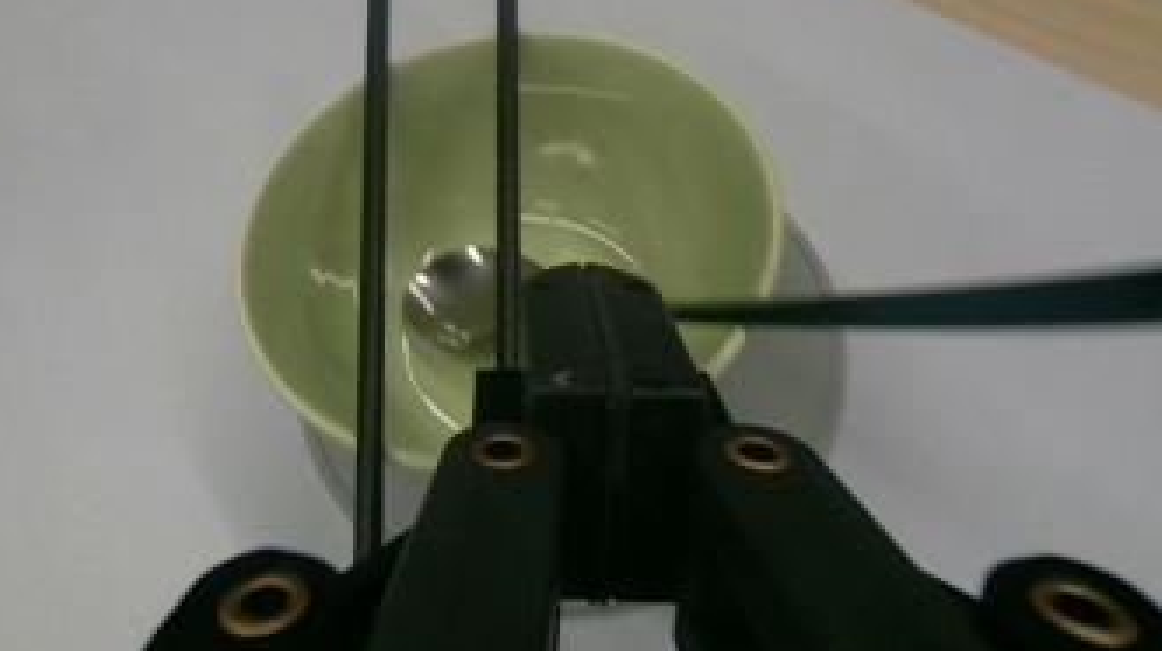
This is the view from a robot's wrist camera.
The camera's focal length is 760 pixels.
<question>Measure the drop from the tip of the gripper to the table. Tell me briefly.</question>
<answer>The drop is 107 mm.</answer>
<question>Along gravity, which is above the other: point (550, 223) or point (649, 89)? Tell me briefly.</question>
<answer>It's point (649, 89).</answer>
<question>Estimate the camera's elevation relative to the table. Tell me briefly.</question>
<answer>It's 204 mm up.</answer>
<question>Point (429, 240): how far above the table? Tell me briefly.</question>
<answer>It's 24 mm up.</answer>
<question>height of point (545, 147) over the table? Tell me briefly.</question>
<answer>It's 39 mm up.</answer>
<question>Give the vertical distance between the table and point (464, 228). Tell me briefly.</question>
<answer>Its height is 23 mm.</answer>
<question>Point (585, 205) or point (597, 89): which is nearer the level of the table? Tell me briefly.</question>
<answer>It's point (585, 205).</answer>
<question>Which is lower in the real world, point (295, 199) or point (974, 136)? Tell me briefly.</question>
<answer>It's point (974, 136).</answer>
